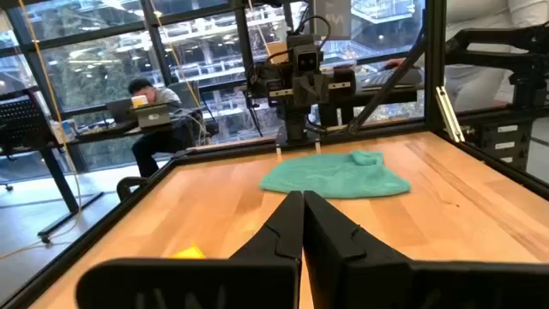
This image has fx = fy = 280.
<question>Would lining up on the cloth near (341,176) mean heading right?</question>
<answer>yes</answer>
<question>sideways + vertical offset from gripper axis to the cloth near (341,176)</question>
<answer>11.3 centimeters right; 16.1 centimeters down.</answer>
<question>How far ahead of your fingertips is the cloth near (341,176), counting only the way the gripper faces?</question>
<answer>39.1 centimeters.</answer>
